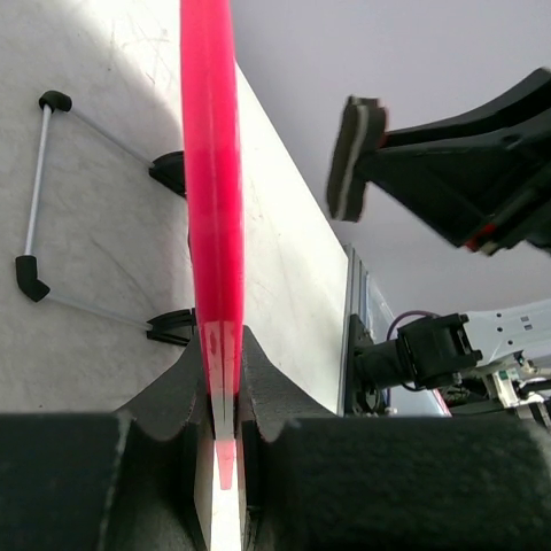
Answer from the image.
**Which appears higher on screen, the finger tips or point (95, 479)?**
The finger tips.

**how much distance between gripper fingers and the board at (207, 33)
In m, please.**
0.103 m.

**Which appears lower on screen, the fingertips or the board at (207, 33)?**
The fingertips.

